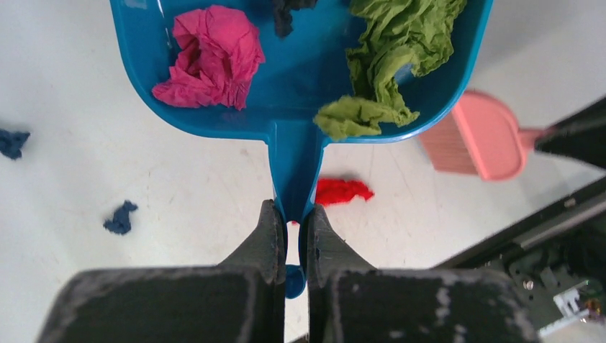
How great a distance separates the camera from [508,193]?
1.385ft

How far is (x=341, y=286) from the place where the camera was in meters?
0.034

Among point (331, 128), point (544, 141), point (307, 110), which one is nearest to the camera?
point (331, 128)

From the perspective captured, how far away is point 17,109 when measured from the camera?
43.4 cm

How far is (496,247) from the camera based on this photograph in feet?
1.406

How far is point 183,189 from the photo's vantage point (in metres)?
0.432

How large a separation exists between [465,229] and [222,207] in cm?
33.9

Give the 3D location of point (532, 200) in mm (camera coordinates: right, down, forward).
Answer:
(317, 40, 422)

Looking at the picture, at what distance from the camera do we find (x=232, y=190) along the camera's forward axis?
0.430 meters

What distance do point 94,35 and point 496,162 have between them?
532 millimetres

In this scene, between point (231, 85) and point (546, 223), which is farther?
point (546, 223)

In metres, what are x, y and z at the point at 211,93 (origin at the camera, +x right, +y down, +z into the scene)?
(-0.036, -0.031, 0.123)

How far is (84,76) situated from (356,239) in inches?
17.40

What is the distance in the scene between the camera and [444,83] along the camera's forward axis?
11.1cm

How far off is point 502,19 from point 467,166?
222 millimetres

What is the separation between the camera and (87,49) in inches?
16.80

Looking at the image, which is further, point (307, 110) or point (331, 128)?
point (307, 110)

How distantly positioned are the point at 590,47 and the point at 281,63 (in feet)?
1.639

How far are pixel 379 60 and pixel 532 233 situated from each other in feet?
1.473

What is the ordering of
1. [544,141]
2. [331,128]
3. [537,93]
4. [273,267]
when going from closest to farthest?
[273,267] → [331,128] → [544,141] → [537,93]

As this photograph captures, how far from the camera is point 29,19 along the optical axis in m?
0.428

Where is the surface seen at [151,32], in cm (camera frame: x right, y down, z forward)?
(-5.4, -4.9, 10.9)
